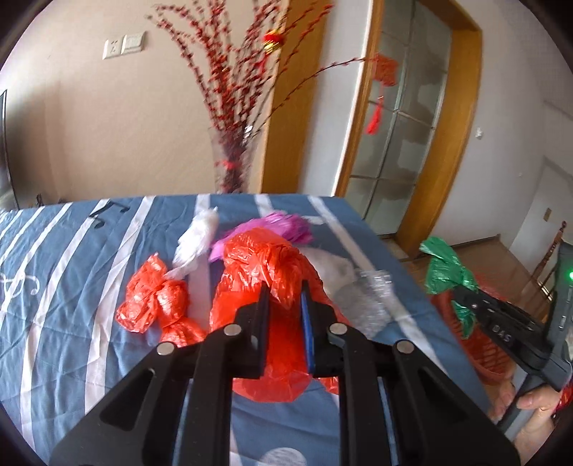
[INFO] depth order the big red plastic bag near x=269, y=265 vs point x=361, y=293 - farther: point x=361, y=293
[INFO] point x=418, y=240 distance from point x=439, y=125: 94.7 cm
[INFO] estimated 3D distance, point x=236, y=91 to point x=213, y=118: 7.9 cm
